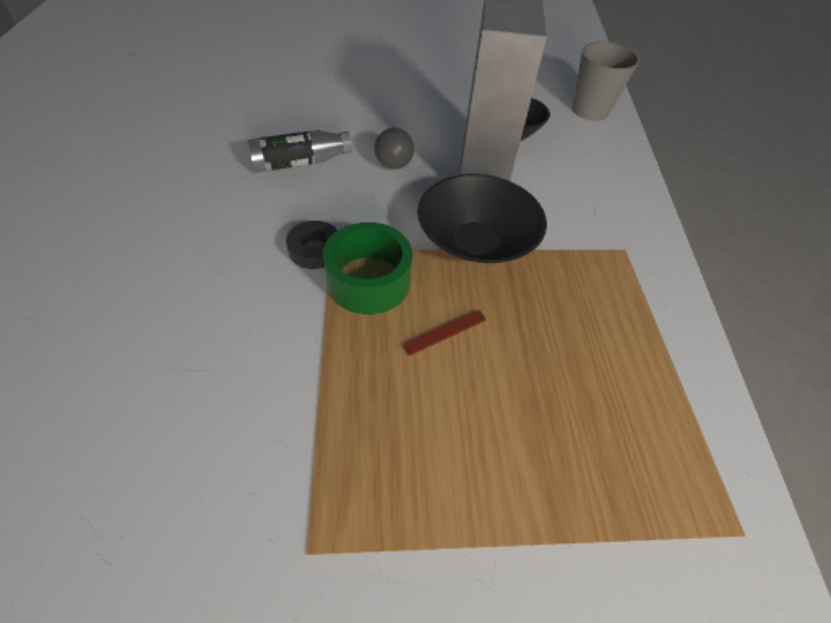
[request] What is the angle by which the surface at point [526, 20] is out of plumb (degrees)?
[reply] roughly 90 degrees
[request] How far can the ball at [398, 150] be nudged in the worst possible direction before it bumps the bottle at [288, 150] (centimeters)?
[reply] roughly 3.2 centimetres
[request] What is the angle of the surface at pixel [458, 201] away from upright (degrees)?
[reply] roughly 49 degrees
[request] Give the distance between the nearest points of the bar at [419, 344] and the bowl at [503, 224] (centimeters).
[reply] roughly 5.3 centimetres
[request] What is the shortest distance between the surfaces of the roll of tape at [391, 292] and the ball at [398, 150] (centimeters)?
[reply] roughly 14.9 centimetres
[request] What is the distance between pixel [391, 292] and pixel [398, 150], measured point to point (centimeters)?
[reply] roughly 24.2 centimetres
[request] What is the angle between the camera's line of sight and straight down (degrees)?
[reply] roughly 37 degrees
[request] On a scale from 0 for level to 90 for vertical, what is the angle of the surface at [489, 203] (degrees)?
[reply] roughly 40 degrees
